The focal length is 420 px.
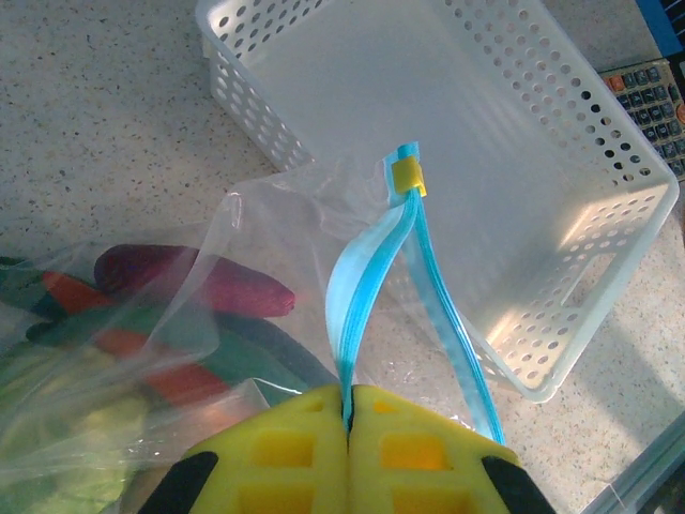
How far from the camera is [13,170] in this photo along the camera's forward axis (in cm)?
26.9

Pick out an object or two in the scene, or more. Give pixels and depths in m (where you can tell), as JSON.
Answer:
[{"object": "yellow slider", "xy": [407, 177]}, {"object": "dark-red chili", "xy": [203, 284], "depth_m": 0.269}, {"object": "calculator", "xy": [648, 91], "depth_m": 0.467}, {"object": "light-blue zipper", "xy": [369, 268]}, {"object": "dark-green cucumber", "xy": [252, 353], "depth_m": 0.247}]

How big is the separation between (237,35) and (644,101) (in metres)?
0.45

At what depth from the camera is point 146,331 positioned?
0.831 ft

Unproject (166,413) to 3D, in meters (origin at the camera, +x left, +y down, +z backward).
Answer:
(0.098, 0.088, -0.231)

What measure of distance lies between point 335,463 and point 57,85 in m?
0.33

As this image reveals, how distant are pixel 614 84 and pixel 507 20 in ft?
0.59

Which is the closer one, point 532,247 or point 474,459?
point 474,459

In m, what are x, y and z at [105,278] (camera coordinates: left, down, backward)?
(0.154, 0.015, -0.269)

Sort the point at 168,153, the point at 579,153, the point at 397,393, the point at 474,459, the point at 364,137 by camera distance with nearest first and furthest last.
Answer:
the point at 474,459 → the point at 168,153 → the point at 397,393 → the point at 364,137 → the point at 579,153

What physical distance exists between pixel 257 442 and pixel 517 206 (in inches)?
15.28

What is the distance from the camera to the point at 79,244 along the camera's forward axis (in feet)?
0.90

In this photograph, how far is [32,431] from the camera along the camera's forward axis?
0.21m

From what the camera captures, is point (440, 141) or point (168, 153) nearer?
point (168, 153)

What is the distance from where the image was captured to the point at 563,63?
359 mm

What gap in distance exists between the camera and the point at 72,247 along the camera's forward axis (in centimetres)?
27.3

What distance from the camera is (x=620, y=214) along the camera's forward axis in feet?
1.27

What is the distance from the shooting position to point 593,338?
41.0 centimetres
